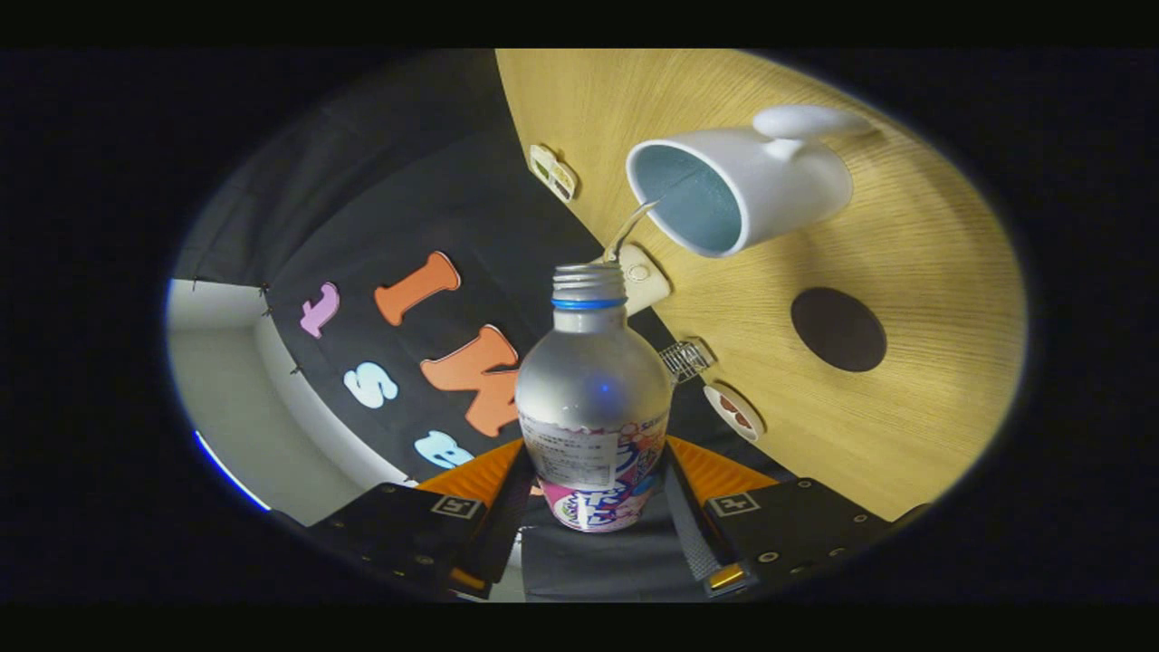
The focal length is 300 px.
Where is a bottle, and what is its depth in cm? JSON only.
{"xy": [593, 383], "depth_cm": 9.2}
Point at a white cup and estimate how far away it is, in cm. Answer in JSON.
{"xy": [766, 184], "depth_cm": 7.7}
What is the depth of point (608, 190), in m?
0.34
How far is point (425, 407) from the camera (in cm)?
81.7
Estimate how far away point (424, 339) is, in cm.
74.8
